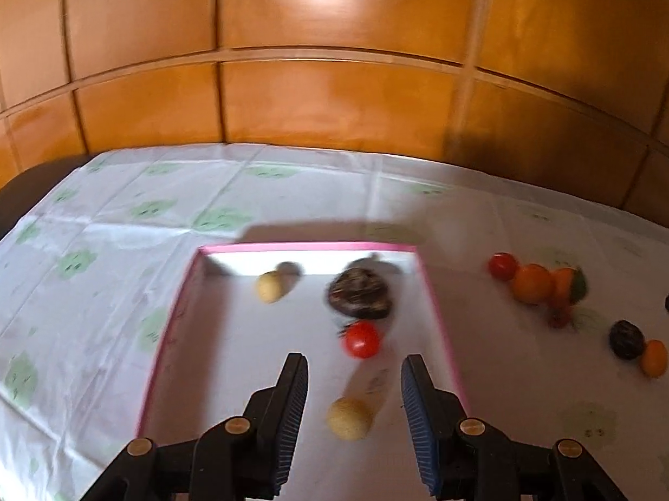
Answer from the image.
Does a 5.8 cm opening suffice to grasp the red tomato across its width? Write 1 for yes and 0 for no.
1
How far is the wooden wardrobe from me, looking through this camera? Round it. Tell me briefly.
Looks like 38 cm.
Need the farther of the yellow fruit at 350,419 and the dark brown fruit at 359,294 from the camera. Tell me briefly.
The dark brown fruit lies farther out.
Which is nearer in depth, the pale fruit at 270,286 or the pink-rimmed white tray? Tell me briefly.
The pink-rimmed white tray is nearer.
